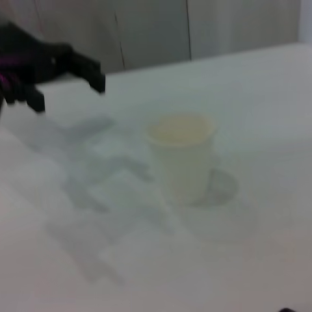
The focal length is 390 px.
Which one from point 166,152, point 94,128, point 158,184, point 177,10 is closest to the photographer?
point 166,152

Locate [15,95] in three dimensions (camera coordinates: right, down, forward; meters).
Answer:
(-0.140, -0.060, 0.397)

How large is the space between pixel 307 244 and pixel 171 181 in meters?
0.144

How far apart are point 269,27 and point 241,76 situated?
77.5cm

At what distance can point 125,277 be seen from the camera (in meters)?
0.356

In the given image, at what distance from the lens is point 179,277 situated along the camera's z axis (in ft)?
1.151

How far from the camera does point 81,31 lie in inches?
70.66

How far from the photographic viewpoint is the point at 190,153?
1.268ft

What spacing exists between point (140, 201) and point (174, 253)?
0.291 feet

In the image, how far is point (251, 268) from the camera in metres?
0.350

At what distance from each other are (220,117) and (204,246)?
26.5 cm

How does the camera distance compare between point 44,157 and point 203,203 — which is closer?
point 203,203

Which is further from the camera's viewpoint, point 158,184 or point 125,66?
point 125,66

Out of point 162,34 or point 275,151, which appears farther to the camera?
point 162,34

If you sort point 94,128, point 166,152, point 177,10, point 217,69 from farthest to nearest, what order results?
point 177,10 > point 217,69 > point 94,128 > point 166,152

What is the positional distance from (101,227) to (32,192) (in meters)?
0.113

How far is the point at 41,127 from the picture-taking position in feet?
2.011

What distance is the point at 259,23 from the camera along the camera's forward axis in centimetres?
141.1

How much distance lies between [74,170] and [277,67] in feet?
1.448

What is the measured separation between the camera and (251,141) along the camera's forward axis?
0.528 metres

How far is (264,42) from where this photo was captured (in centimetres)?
142.6

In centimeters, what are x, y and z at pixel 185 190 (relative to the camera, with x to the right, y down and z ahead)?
(3.2, 3.6, 41.8)

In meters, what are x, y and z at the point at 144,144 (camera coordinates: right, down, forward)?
(-0.016, -0.017, 0.548)
